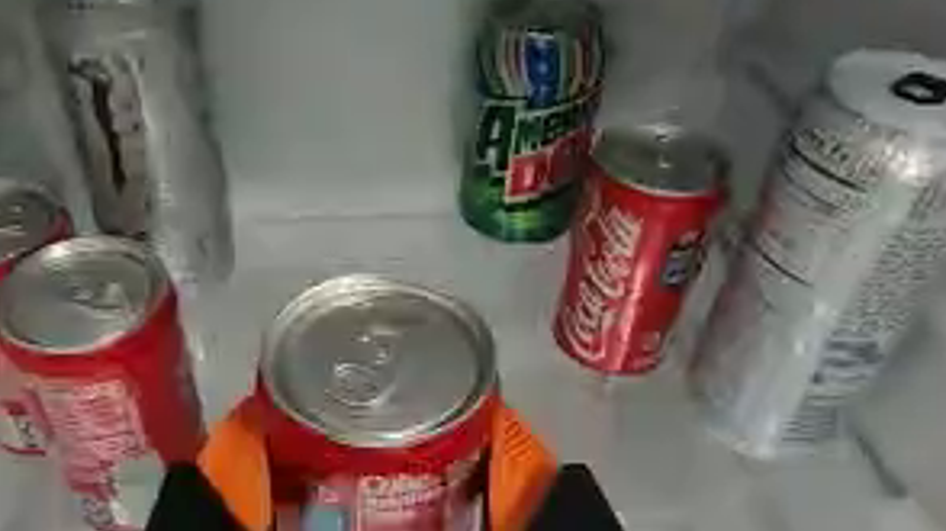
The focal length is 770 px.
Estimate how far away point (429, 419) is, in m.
0.18
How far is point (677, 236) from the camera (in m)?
0.32
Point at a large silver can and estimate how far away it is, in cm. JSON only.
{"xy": [847, 262], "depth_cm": 26.2}
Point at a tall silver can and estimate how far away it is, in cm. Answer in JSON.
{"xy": [146, 136], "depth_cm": 32.5}
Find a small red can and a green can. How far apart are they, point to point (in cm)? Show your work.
Small red can: at (641, 255), depth: about 33.0 cm
Green can: at (532, 120), depth: about 38.8 cm
Difference across the image: about 8.0 cm
Depth difference = 38.8 - 33.0 = 5.8 cm
Total distance = sqrt(difference across the image^2 + depth difference^2) = sqrt(8.0^2 + 5.8^2) = 9.9 cm
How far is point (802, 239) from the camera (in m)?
0.27
